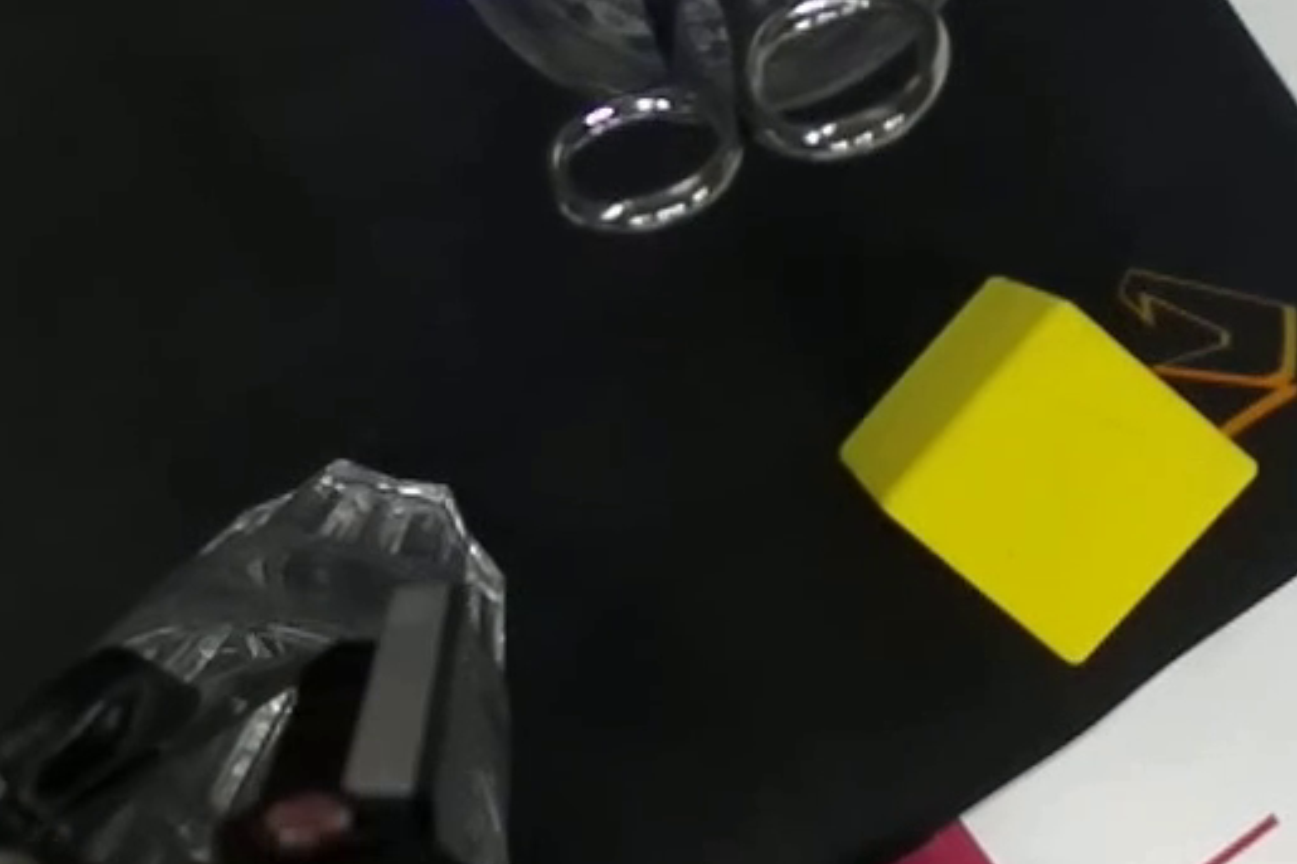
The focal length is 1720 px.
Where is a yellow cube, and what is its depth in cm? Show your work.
Location: (1031, 454)
Opposite edges: (954, 569), (1137, 360)
Apparent size = sqrt((1137 - 954)^2 + (569 - 360)^2) = 278 px
True size ≈ 4.9 cm
Depth = focal length * true size / apparent size = 1720 * 4.9 / 278 = 30.3 cm
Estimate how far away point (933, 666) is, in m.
0.376
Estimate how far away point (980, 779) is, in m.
0.382
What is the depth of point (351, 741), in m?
0.128
